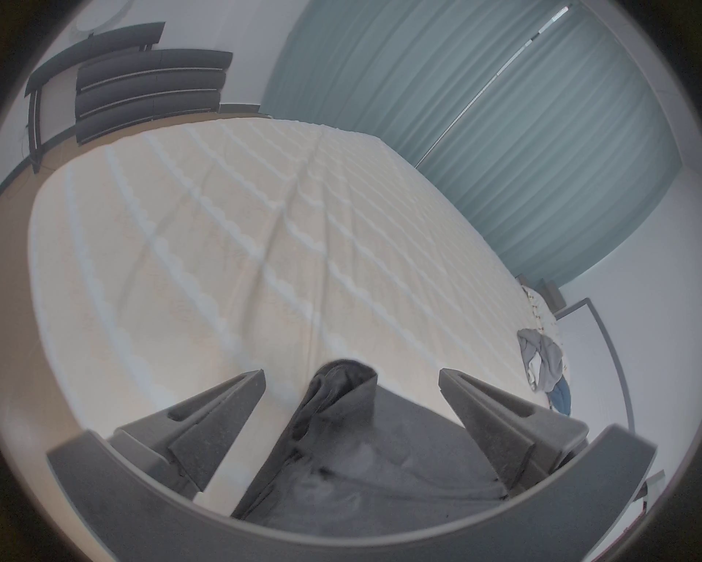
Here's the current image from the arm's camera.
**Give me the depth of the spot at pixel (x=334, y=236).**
Maybe 11.0 in.

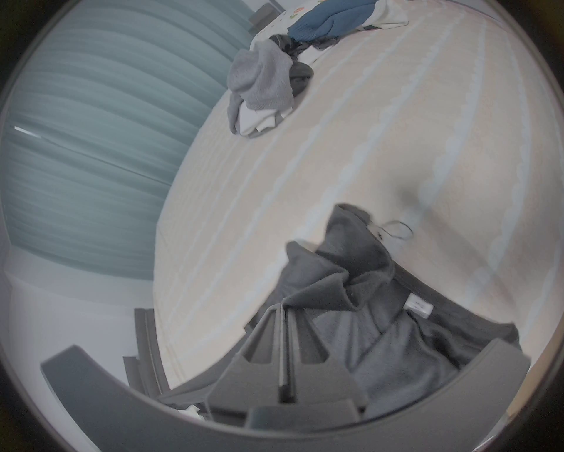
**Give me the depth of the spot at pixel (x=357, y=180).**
Maybe 5.5 in.

